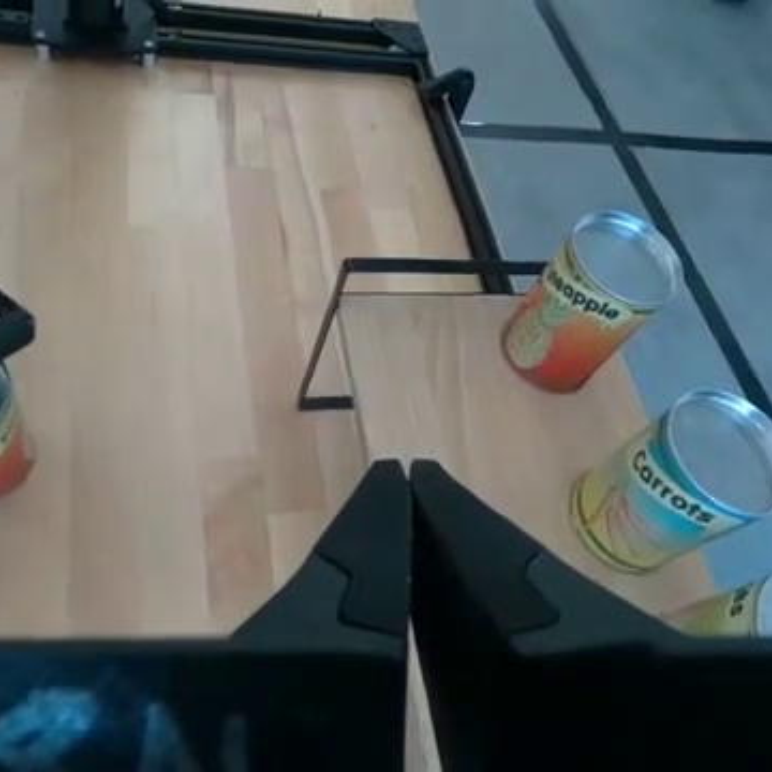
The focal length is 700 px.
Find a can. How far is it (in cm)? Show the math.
Pixel: (610, 279)
Edges: (515, 369), (655, 230)
Size in pixels = sqrt((655 - 515)^2 + (369 - 230)^2) = 197 px
Physical size ≈ 11.6 cm
Depth = focal length * physical size / size in pixels = 700 * 11.6 / 197 = 41.2 cm
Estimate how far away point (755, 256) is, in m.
2.14
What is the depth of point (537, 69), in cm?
241.5
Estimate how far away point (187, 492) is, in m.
0.52
